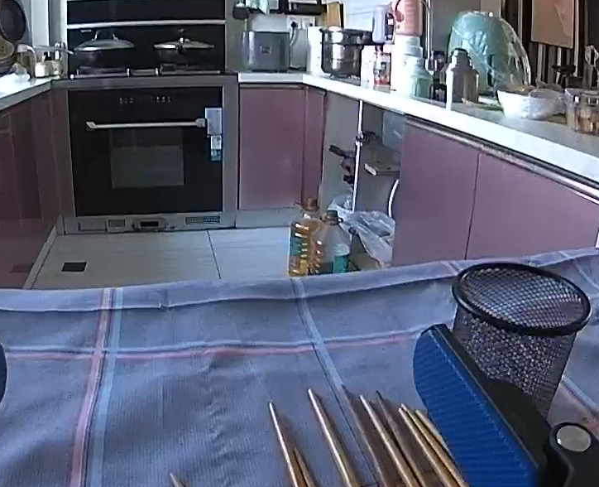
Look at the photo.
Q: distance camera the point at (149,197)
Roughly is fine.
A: roughly 94 inches
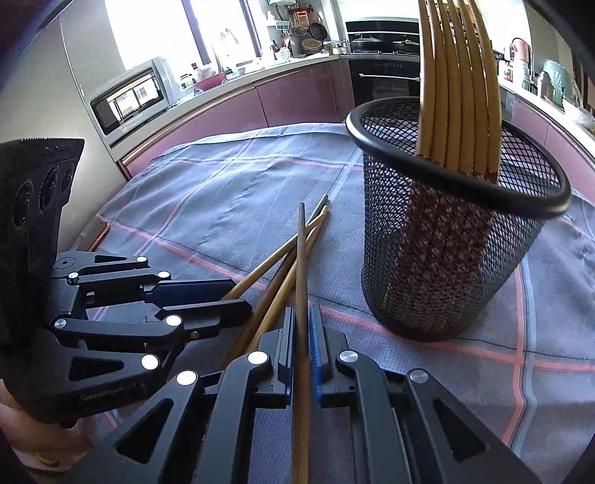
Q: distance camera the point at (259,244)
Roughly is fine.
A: roughly 7 inches
